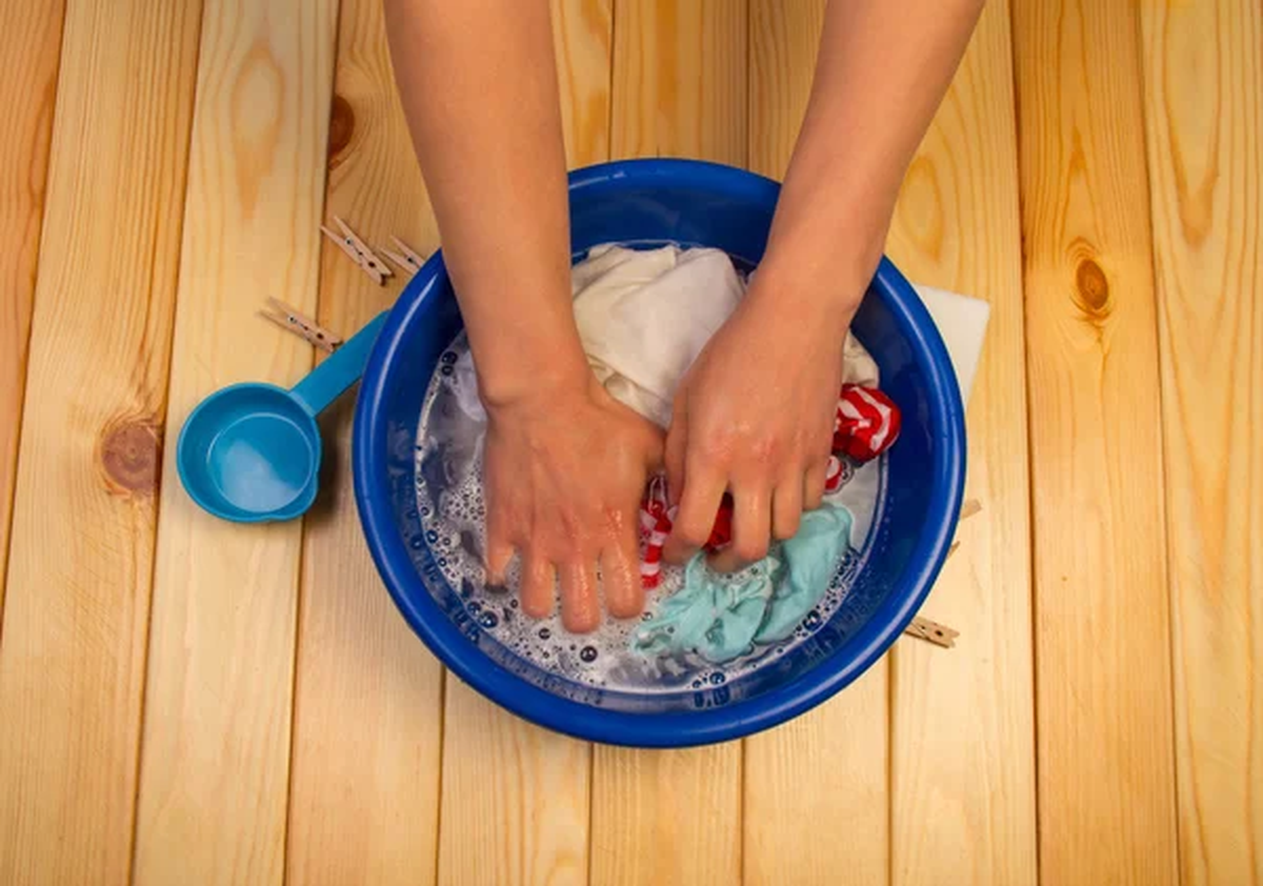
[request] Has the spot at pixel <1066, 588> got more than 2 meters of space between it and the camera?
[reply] no
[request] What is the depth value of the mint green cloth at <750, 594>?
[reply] 0.852 meters
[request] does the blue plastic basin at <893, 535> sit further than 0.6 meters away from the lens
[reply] yes
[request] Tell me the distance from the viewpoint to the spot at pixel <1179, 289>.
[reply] 0.974 meters
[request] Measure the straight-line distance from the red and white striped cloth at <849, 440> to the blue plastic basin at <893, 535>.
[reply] 0.059 meters
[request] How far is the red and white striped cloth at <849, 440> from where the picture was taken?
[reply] 0.829 meters
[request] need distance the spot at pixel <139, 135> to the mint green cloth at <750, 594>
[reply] 0.467 meters
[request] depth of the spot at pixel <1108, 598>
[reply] 0.939 meters
